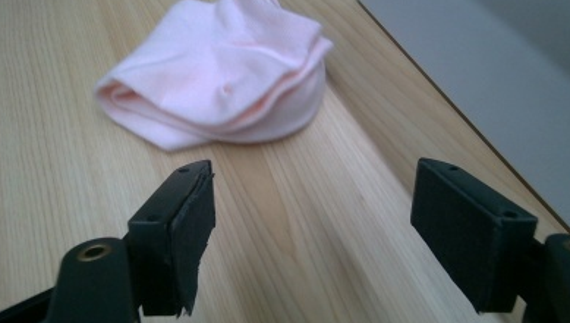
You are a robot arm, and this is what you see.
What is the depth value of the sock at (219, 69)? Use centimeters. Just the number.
14.1
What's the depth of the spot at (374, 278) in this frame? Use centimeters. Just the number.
12.6
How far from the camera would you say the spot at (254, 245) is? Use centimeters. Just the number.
13.1
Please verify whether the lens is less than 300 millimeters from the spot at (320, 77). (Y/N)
Y
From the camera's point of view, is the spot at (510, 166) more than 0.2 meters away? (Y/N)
N
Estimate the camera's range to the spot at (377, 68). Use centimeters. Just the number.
17.9
